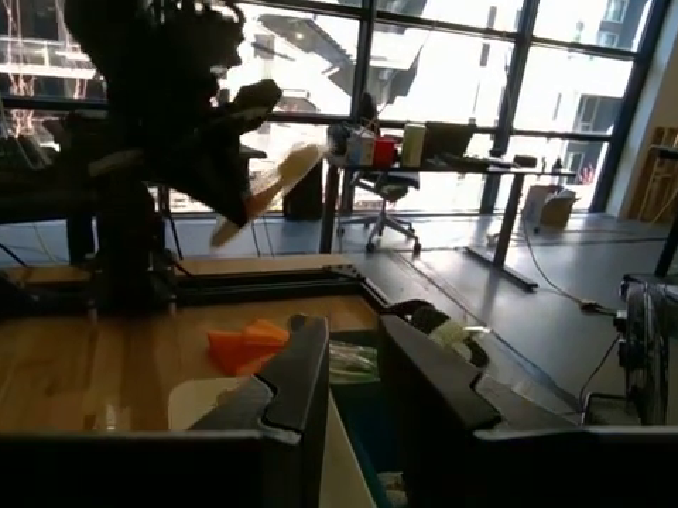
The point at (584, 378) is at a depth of 86.1 inches.
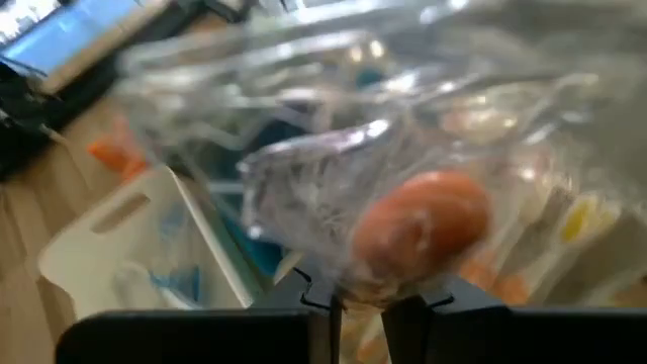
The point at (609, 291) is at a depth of 7.3 inches.
